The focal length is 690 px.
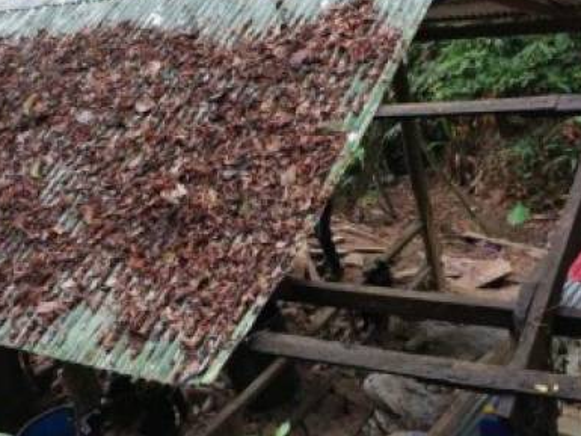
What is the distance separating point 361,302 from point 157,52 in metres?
2.31

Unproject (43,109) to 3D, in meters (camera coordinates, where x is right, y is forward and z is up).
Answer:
(-1.80, 5.01, 0.79)

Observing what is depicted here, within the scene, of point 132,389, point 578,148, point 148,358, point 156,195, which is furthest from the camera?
point 578,148

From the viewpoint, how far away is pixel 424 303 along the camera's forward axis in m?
3.80

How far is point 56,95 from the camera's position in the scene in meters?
5.04

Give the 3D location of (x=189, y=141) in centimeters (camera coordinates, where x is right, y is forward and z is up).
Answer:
(-59, 403, 45)

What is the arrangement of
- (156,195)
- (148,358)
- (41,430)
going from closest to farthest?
(148,358), (156,195), (41,430)

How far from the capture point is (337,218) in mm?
11355

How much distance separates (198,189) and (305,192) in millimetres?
688

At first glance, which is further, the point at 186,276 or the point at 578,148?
the point at 578,148

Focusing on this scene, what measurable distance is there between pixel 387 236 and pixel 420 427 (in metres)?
4.30

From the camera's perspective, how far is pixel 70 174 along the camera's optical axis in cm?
435

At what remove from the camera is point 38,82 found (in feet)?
17.3

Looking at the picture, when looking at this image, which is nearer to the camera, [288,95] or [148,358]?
[148,358]

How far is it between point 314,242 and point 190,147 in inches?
214

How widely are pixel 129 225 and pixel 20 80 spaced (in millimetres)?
2318

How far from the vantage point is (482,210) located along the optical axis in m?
10.8

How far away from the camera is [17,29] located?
6.18 m

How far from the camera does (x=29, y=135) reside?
4863 mm

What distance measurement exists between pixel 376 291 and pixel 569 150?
717 centimetres

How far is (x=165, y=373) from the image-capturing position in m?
3.08

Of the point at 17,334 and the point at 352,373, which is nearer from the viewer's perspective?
the point at 17,334

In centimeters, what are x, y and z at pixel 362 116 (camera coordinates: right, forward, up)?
(36, 348, 51)
